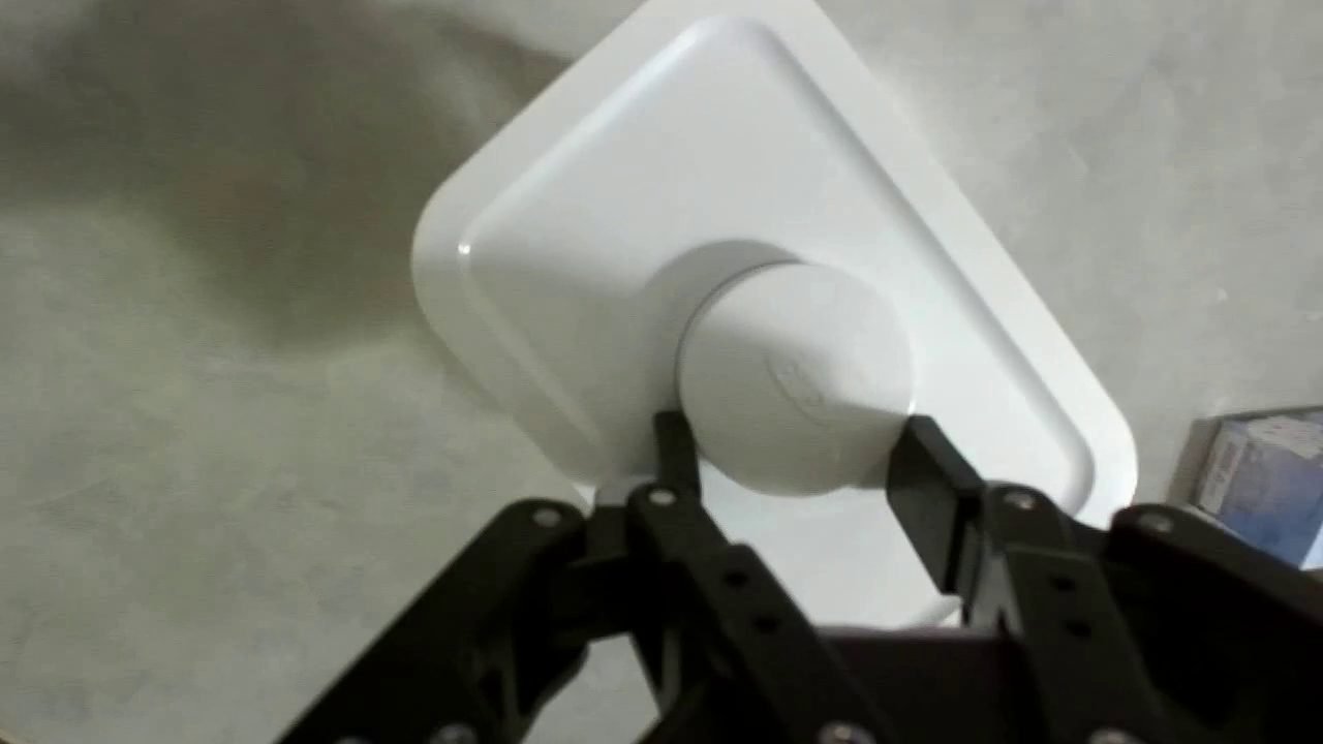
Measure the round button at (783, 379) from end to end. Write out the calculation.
Real span ≈ 5.1 cm
Edge pixels: (678, 379), (913, 379)
Span in pixels = 913 - 678 = 235 px
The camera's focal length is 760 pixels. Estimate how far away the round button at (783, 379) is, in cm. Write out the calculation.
Distance = focal length × real span / span in pixels = 760 × 5.1 / 235 = 16.5 cm
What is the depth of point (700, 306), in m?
0.170
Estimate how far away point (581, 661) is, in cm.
12.1
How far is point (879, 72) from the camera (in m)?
0.359
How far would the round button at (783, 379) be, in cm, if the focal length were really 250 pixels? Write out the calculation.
Distance = focal length × real span / span in pixels = 250 × 5.1 / 235 = 5.4 cm
